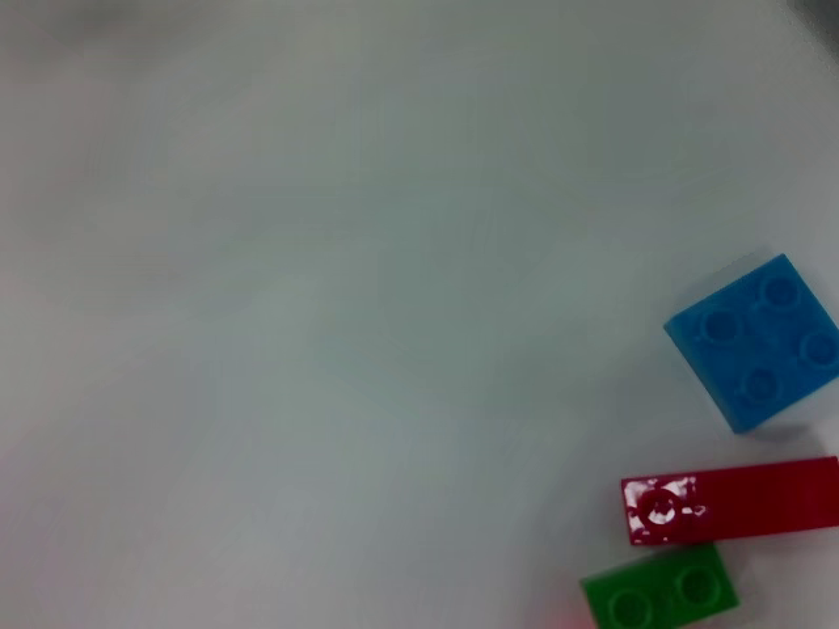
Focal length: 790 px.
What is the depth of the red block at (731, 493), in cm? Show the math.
True span ≈ 1.5 cm
Endpoints: (729, 469), (736, 536)
Apparent span = sqrt((736 - 729)^2 + (536 - 469)^2) = 67 px
Distance from the camera = focal length * true span / apparent span = 790 * 1.5 / 67 = 17.7 cm
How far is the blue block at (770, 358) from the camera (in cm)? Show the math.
True span ≈ 3.1 cm
Endpoints: (724, 287), (798, 399)
Apparent span = sqrt((798 - 724)^2 + (399 - 287)^2) = 134 px
Distance from the camera = focal length * true span / apparent span = 790 * 3.1 / 134 = 18.3 cm
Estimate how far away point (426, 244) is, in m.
0.212
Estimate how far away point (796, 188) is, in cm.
20.6
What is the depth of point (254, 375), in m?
0.209
